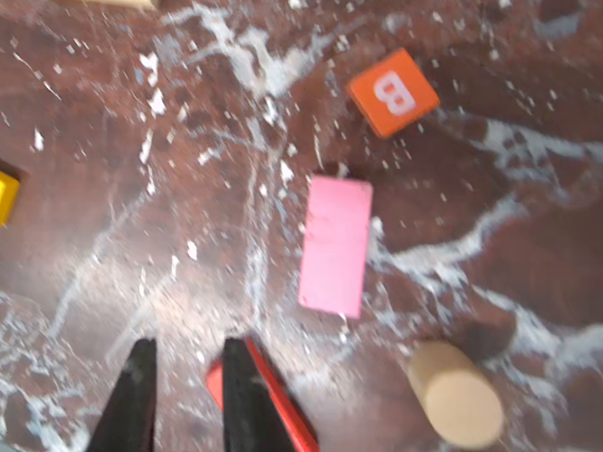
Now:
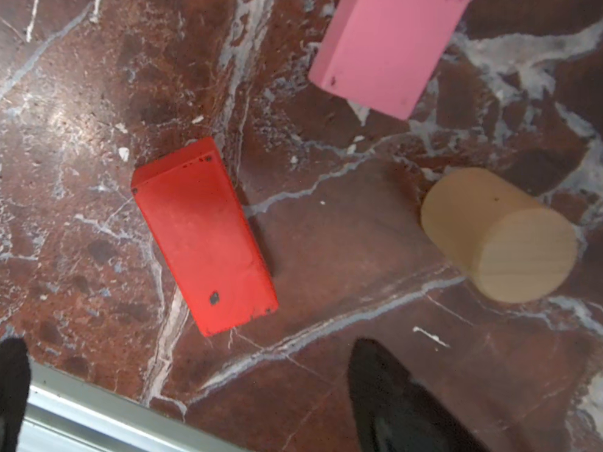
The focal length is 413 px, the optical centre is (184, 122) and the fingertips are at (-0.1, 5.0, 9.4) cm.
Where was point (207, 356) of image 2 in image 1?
out of view
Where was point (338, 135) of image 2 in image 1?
[330, 329]
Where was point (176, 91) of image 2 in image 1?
[224, 312]
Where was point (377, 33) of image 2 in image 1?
[320, 270]
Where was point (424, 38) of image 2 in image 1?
[348, 268]
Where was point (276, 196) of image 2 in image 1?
[304, 377]
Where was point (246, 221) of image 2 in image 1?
[281, 398]
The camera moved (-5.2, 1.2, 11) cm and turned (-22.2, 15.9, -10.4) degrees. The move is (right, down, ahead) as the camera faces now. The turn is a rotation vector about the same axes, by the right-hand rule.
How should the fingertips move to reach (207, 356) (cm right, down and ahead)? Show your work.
In image 1: out of view, so can't triangulate
Depth by eye ≈ 16.8 cm
Right of the camera ≈ 0.9 cm
Down from the camera ≈ 8.9 cm
Offset = (right, down, depth) - fingertips = (0.9, 8.9, 16.8) - (-0.1, 5.0, 9.4) = (1.0, 3.9, 7.4) cm
Is that point where the fingertips would close? no
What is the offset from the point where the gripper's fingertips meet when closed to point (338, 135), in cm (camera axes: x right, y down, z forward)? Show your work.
In image 1: (330, 329)
Lens distortion: small
Corrected for the turn = (330, 329) rotated by (22.2, -15.9, 10.4) degrees = (180, 159)
Shift in x = 180 - 338 = -158 px
Pixels from centre = 180 - 184 = -4 px
Depth = (focal length · move right - pixels from centre · move ahead) / shift = (413 · (-5.2) - (-4) · 11) / (-158) = (-2147.6 - (-44)) / (-158) = -2103.6 / (-158) = 13.3 cm
Right of the camera = (x - centre x) · depth / focal length = (338 - 184) · 13.3 / 413 = 5.0 cm
Down from the camera = (y - centre y) · depth / focal length = (135 - 122) · 13.3 / 413 = 0.4 cm
Offset = (right, down, depth) - fingertips = (5.0, 0.4, 13.3) - (-0.1, 5.0, 9.4) = (5.1, -4.6, 3.9) cm
Is that point where the fingertips would close? no
